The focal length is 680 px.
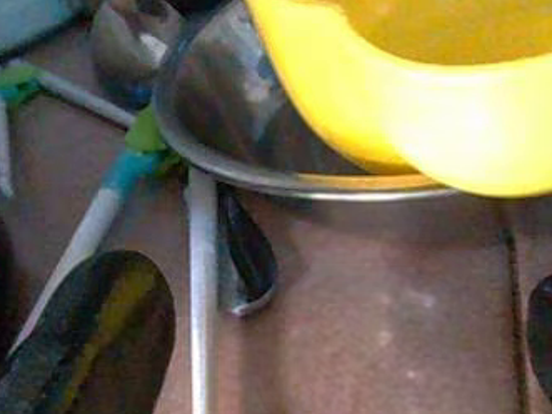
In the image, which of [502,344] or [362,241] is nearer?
[502,344]

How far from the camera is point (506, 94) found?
85mm

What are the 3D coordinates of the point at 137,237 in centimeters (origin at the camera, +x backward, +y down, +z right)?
(-18.4, 0.9, -3.7)

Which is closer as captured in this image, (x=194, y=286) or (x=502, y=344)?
(x=502, y=344)

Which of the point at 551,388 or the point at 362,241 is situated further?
the point at 362,241

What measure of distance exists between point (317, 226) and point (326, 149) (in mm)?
25

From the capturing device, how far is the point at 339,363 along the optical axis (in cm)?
13.2

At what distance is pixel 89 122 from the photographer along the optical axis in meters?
0.25

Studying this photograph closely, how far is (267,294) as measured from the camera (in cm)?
15.0

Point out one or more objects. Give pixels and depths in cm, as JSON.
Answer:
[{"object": "spoon", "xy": [240, 252], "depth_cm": 15.9}]

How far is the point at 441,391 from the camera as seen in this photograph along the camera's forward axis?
119mm

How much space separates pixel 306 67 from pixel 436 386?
0.06 metres

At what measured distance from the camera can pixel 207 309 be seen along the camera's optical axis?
14.7 centimetres

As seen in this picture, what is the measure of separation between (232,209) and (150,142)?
50mm

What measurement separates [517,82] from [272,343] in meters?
0.08

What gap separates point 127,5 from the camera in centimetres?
27.7

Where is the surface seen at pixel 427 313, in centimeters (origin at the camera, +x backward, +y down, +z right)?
(-13.4, 2.2, 3.1)

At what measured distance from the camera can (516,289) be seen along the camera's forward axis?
13.2 cm
